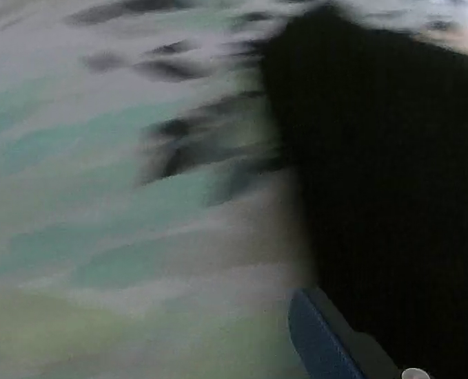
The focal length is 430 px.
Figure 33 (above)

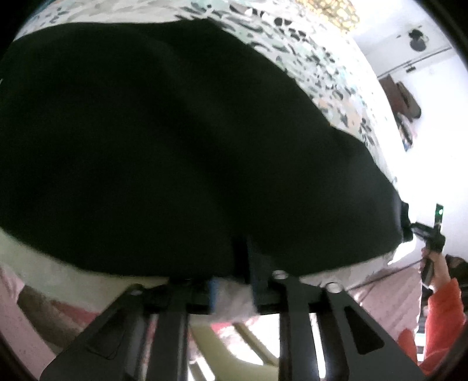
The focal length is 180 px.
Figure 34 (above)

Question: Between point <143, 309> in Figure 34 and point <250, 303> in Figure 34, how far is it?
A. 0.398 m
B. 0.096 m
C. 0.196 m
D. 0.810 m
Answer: B

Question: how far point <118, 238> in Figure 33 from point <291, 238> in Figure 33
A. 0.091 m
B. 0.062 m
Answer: A

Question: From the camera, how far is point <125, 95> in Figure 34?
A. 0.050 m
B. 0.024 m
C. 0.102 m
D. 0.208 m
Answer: C

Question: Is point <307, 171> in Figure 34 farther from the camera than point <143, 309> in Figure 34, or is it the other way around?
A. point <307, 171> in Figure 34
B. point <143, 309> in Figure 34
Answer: A

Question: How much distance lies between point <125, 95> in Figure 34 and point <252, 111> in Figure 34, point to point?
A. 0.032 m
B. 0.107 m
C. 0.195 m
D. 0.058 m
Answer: B

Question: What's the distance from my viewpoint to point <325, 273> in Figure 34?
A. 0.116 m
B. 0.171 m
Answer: B

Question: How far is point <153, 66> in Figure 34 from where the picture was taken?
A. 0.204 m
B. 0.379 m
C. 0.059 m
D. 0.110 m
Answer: D

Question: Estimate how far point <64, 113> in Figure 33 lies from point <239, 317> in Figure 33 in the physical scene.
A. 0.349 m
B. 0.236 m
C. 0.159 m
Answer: C

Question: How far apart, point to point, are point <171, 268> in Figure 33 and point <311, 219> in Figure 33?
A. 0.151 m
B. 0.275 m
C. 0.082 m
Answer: C

